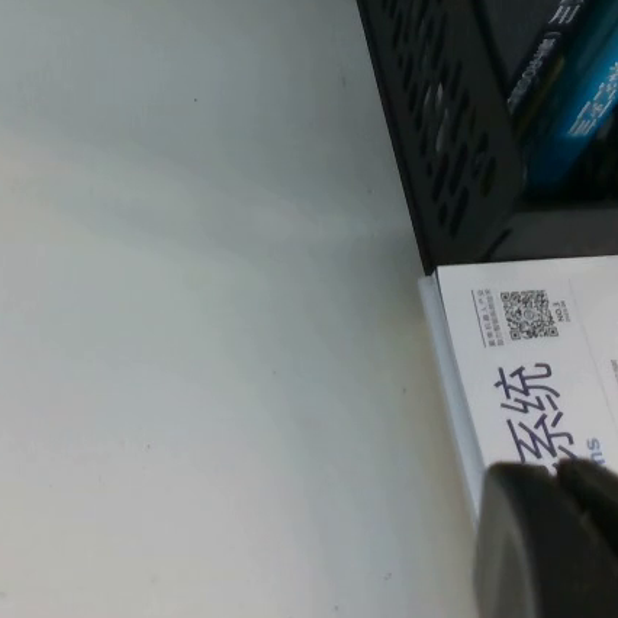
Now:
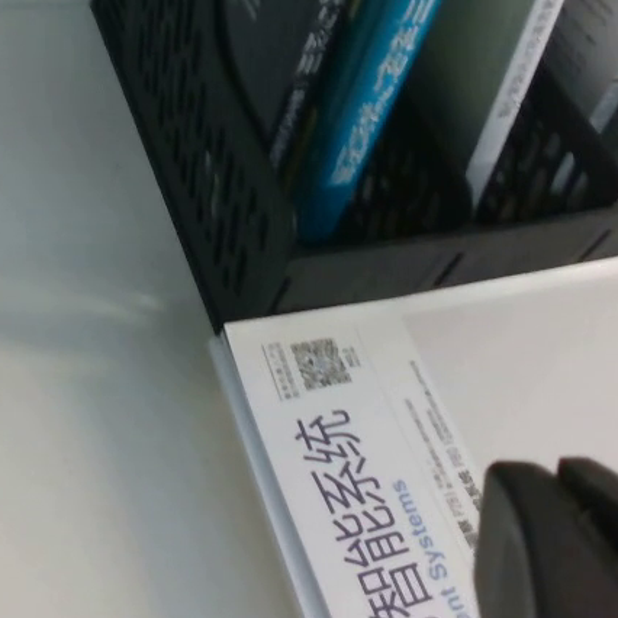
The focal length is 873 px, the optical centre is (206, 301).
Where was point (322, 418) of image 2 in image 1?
[524, 369]
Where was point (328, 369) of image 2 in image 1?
[536, 321]
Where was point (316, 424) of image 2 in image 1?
[517, 374]
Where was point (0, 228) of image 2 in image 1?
[227, 143]
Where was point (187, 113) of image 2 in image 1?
[424, 42]
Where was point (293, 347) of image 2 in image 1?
[503, 295]
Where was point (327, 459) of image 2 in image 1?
[524, 409]
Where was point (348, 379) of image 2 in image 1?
[555, 333]
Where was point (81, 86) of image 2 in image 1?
out of view
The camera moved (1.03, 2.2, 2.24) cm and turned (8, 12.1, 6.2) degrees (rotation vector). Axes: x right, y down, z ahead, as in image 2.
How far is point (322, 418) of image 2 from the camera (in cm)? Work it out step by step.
In image 1: (524, 369)
Lens distortion: small
With the camera's turn undone = (524, 369) rotated by (-8, -12.1, -6.2) degrees = (343, 463)
Disparity in y = 463 - 418 = 45 px
Pixels from centre = 463 - 301 = 162 px
Depth = (focal length · move down - pixels from centre · move ahead) / disparity = (873 · 2.2 - 162 · 2.24) / 45 = (1920.6 - 362.88) / 45 = 1557.72 / 45 = 34.6 cm
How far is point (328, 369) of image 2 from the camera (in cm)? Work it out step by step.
In image 1: (536, 321)
Lens distortion: small
With the camera's turn undone = (536, 321) rotated by (-8, -12.1, -6.2) degrees = (347, 415)
Disparity in y = 415 - 369 = 46 px
Pixels from centre = 415 - 301 = 114 px
Depth = (focal length · move down - pixels from centre · move ahead) / disparity = (873 · 2.2 - 114 · 2.24) / 46 = (1920.6 - 255.36) / 46 = 1665.24 / 46 = 36.2 cm
